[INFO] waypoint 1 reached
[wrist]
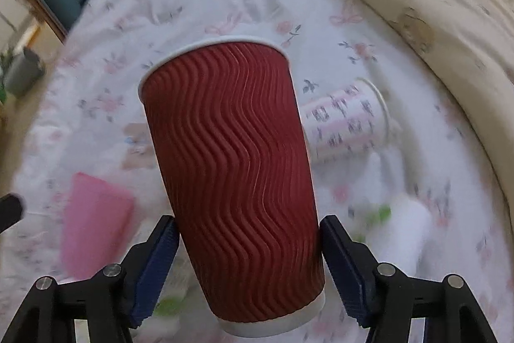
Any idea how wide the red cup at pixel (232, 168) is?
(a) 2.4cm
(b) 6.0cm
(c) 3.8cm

b

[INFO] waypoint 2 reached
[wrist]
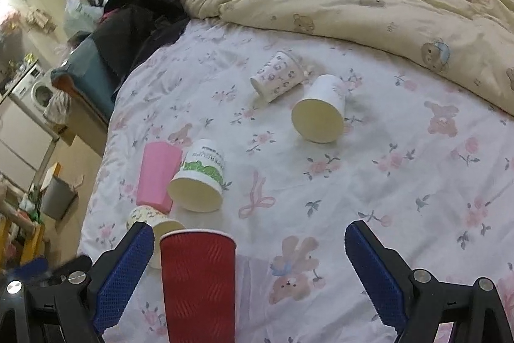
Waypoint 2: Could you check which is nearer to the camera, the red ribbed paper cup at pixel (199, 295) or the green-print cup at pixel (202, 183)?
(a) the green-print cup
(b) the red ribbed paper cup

b

